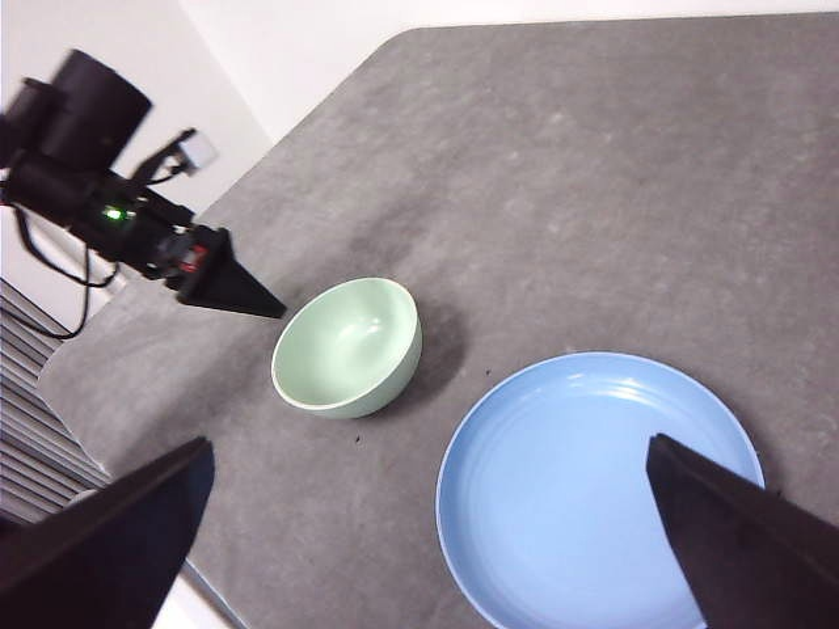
(1) For alignment with the bowl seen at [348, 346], would you move the gripper left or right? Tell me briefly.
Solution: Left, I think.
(2) How far ahead, along the approach direction, is the bowl from the gripper fingers? A rough figure will do. Tell me briefly.
Solution: I'd say 16in.
